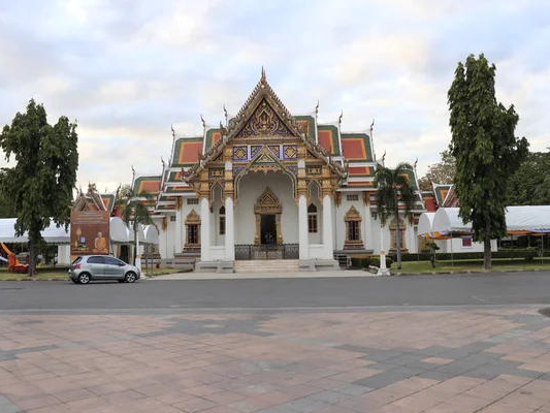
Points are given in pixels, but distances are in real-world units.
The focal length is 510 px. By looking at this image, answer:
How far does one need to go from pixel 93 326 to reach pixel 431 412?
7.03 meters

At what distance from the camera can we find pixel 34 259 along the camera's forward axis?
98.2ft

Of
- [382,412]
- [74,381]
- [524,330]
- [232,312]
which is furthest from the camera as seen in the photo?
[232,312]

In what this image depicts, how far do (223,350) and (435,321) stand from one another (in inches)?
180

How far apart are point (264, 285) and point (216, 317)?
960cm

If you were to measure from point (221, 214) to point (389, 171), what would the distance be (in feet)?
41.3

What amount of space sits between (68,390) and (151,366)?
4.05 ft

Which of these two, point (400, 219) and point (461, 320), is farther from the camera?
point (400, 219)

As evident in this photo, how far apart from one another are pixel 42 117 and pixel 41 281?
1056 cm

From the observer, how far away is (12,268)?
112 feet

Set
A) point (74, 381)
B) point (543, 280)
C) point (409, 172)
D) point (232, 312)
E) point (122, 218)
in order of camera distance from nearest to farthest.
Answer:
point (74, 381), point (232, 312), point (543, 280), point (122, 218), point (409, 172)

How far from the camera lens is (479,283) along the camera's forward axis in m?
19.6

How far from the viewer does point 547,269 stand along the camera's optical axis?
2740 centimetres

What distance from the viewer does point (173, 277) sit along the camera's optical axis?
90.6ft

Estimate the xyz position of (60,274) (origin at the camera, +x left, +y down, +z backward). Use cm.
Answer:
(1345, 424, -3160)

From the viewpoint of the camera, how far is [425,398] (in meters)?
4.91

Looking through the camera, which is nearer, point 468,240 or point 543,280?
point 543,280

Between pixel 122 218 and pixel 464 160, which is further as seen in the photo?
pixel 122 218

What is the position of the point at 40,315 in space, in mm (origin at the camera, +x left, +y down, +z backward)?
(5334, 2479, -11472)

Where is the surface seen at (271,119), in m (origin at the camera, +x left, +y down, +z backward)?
(0.20, -5.59, -32.53)

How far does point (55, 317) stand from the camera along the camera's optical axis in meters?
11.1

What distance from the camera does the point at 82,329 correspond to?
9.21 m

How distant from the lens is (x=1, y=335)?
877 cm
